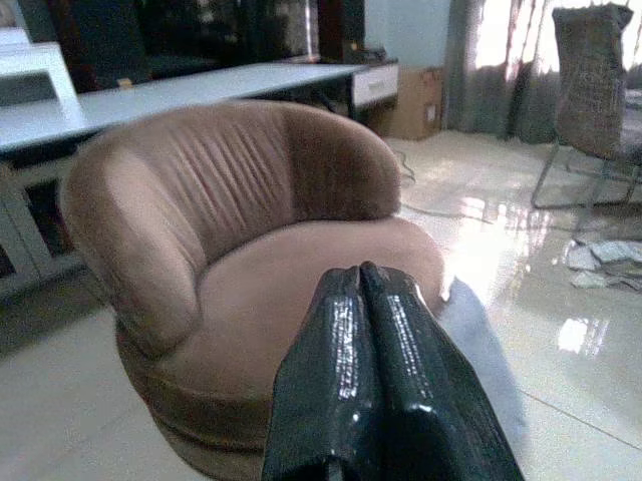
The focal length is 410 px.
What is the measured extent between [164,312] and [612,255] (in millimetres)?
1446

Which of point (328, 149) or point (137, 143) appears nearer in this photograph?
point (137, 143)

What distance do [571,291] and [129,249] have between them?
1313 mm

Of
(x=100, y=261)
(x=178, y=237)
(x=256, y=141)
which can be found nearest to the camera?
(x=100, y=261)

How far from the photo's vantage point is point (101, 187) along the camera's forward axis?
2.344 ft

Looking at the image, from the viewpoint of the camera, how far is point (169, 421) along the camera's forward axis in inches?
29.34

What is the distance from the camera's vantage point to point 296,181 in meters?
1.100

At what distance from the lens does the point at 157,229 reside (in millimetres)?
756

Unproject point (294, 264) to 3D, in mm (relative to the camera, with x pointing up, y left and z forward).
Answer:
(-54, 68, 896)

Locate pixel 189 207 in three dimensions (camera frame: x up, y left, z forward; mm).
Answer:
(70, 302, 899)

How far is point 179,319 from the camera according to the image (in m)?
0.703

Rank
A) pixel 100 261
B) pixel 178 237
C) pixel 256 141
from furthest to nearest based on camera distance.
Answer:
pixel 256 141, pixel 178 237, pixel 100 261

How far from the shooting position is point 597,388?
1002mm

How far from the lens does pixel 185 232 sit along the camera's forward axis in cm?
87.0

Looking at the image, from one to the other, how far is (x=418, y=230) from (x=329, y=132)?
13.88 inches

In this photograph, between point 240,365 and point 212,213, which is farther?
point 212,213

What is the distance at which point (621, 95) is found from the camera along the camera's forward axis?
1279mm

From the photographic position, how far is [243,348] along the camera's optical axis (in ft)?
2.312

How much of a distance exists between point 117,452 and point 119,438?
3.6cm

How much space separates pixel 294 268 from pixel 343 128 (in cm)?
42.7

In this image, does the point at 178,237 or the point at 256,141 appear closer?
the point at 178,237

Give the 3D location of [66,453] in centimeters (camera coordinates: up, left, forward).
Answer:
(-49.0, 59.2, 92.5)

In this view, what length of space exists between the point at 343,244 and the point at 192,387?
45.6cm
